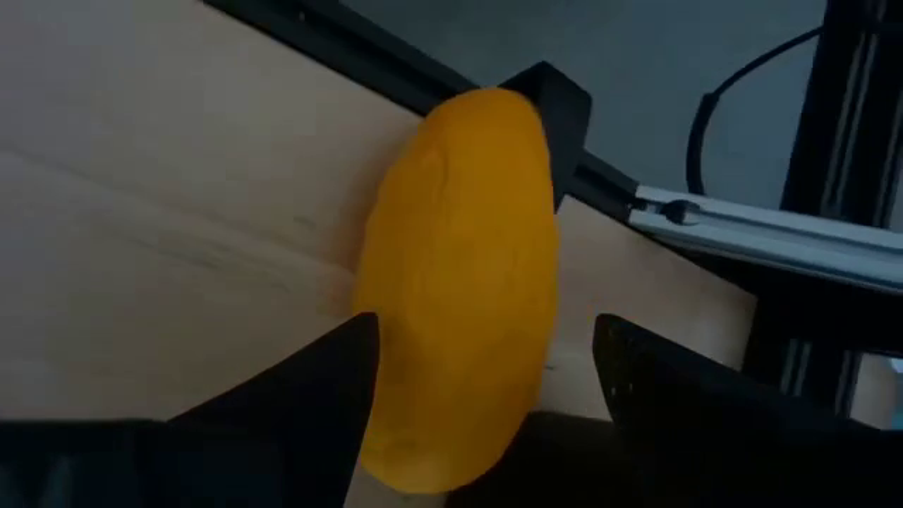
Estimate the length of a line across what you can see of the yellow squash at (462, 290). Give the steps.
Physical size ≈ 5.3 cm
Edges: (356, 290), (555, 290)
Size in pixels = 555 − 356 = 199 px
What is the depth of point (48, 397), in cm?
11.2
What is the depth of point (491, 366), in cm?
11.3
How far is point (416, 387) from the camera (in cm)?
10.7
